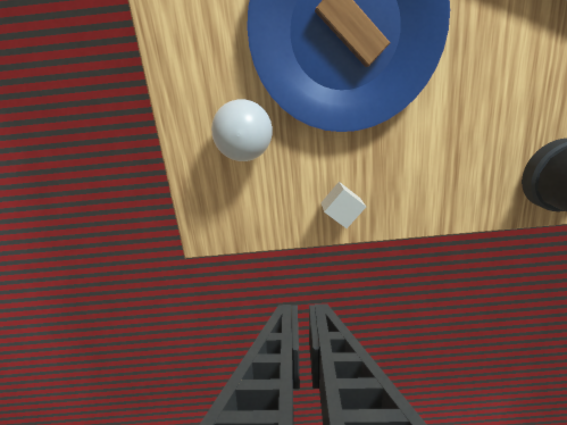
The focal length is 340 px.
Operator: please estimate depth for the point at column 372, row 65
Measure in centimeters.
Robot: Roughly 37.8 centimeters.
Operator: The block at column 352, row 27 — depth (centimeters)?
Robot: Roughly 35.0 centimeters.
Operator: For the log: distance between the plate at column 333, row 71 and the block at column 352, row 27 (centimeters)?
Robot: Roughly 4.7 centimeters.
